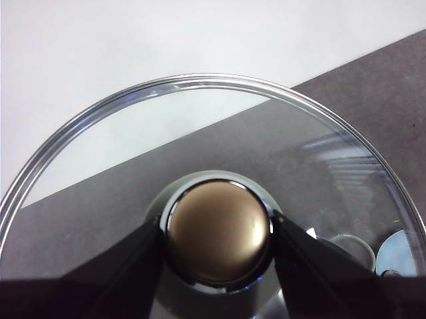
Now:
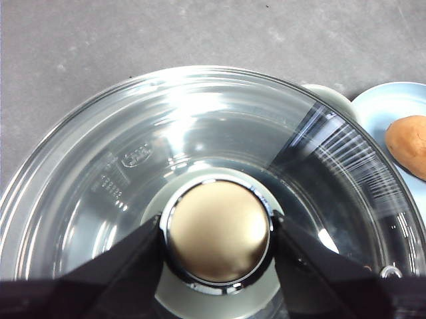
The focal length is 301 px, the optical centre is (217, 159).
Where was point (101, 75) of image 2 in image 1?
hidden
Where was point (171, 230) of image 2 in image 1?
moved
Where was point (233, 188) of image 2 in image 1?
moved
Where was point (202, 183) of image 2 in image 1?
moved
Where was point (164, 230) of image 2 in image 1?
moved
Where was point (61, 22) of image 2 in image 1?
hidden
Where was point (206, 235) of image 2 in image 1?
moved
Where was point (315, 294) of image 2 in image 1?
on the gripper
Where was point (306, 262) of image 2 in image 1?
on the gripper
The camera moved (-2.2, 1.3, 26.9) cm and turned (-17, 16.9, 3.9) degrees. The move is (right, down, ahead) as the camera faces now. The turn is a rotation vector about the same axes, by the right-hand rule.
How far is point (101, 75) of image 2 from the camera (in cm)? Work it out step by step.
Same point in image 1: hidden, so can't triangulate
Depth ≈ 38.5 cm
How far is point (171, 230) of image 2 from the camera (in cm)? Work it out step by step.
Same point in image 1: it moved, so can't triangulate
Depth ≈ 11.0 cm
